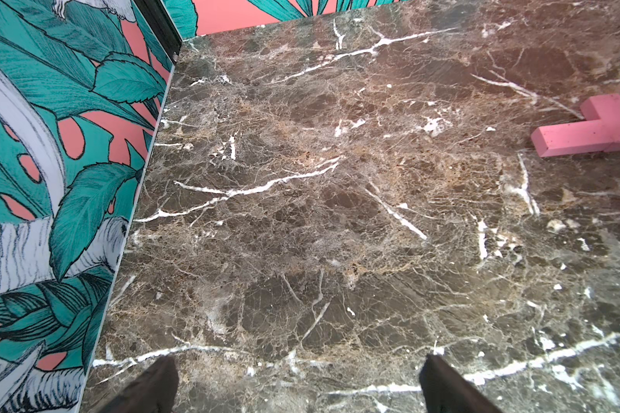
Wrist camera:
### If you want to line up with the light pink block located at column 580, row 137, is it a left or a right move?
Right.

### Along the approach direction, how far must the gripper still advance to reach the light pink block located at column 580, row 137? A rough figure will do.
22 centimetres.

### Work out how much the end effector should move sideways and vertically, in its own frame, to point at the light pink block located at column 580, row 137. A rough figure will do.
Right: 30 centimetres and up: 4 centimetres.

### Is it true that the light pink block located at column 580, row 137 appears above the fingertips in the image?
Yes.

